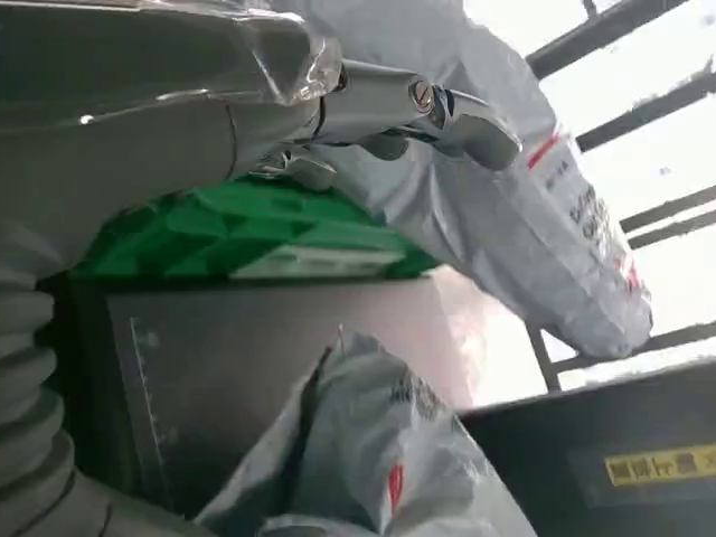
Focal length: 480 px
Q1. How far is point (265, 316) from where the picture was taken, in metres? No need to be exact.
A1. 0.31 m

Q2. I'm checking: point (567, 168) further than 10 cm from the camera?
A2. Yes

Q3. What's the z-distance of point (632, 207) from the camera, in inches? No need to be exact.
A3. 98 in

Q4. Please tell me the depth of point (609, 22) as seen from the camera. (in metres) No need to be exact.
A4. 2.36 m

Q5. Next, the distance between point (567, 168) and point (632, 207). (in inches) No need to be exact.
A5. 106 in

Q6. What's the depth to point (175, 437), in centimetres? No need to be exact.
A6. 23 cm

